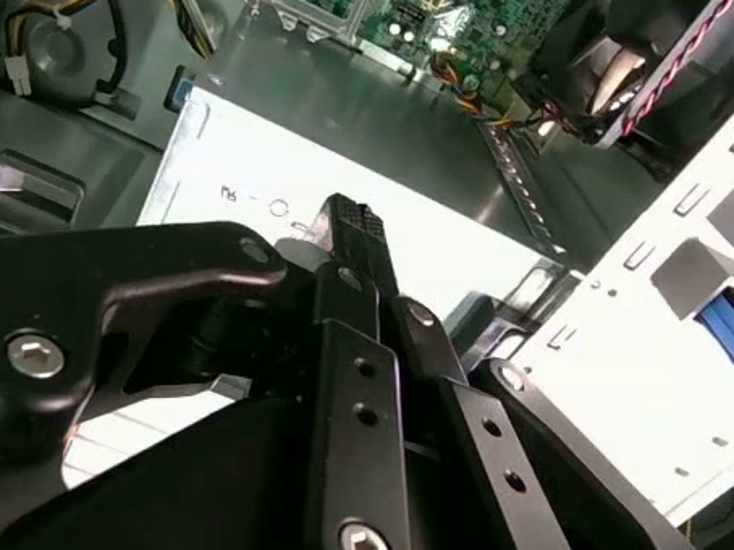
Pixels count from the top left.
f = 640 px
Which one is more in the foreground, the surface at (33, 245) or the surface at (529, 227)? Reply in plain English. It's the surface at (33, 245).
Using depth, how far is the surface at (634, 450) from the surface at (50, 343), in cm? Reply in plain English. 52.0 centimeters or so.
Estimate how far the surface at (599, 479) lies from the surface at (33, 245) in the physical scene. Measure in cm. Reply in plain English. Roughly 9.2 centimeters.
